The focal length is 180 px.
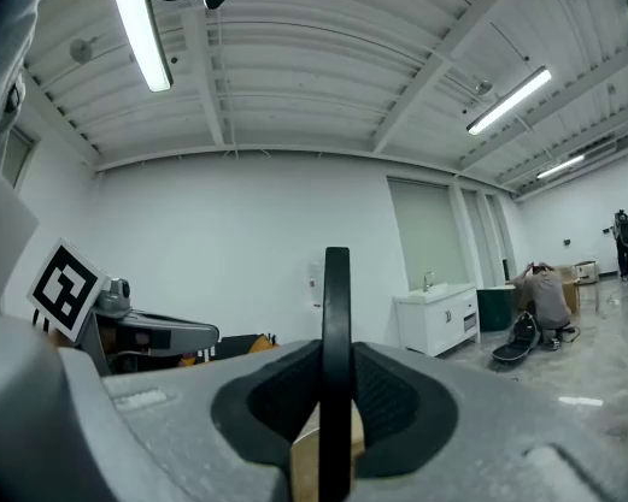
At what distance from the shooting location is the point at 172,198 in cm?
180.0

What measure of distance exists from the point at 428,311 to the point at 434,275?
40.27 inches

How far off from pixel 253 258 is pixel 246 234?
266mm

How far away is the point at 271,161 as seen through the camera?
2.076 metres

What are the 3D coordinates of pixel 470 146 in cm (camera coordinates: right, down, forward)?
(245.6, -171.0, 205.0)

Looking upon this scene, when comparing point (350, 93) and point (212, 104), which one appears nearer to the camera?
point (212, 104)

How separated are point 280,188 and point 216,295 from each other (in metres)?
1.330

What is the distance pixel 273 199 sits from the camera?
1.990m

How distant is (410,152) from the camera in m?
2.279

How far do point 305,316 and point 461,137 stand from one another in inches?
127.05

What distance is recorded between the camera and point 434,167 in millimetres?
2406

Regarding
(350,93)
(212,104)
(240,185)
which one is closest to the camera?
(212,104)

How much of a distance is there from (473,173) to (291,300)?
3882mm

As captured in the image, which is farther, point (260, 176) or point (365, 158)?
point (365, 158)

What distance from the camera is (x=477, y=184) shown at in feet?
9.158

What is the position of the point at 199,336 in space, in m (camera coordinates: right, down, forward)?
(-0.123, 0.090, 0.171)

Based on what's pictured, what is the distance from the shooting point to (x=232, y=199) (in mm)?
1914

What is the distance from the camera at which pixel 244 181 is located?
1974mm

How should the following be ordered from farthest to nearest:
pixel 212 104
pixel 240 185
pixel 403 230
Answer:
pixel 403 230, pixel 240 185, pixel 212 104

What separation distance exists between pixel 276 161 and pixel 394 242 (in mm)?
1773

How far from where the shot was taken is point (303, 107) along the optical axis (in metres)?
1.643

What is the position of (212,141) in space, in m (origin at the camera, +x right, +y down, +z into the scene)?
(-1.178, -1.233, 1.795)

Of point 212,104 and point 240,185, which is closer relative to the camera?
point 212,104
